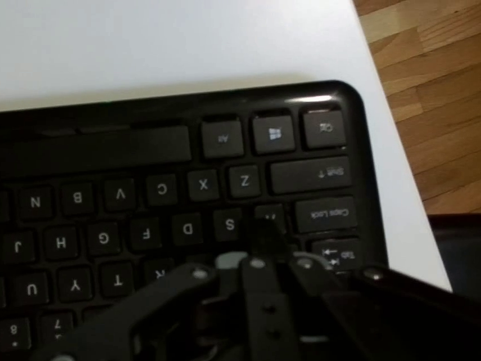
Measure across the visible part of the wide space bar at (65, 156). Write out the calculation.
Actual size ≈ 1.7 cm
Edge pixels: (63, 137), (67, 173)
Size in pixels = √((67 − 63)² + (173 − 137)²) = 36 px
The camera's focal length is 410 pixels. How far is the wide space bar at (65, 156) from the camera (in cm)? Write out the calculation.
Depth = focal length × actual size / size in pixels = 410 × 1.7 / 36 = 19.4 cm
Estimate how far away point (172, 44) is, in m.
0.205
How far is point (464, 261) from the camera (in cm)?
26.5
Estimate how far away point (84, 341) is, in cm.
9.2
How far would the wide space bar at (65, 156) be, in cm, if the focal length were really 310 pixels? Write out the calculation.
Depth = focal length × actual size / size in pixels = 310 × 1.7 / 36 = 14.6 cm
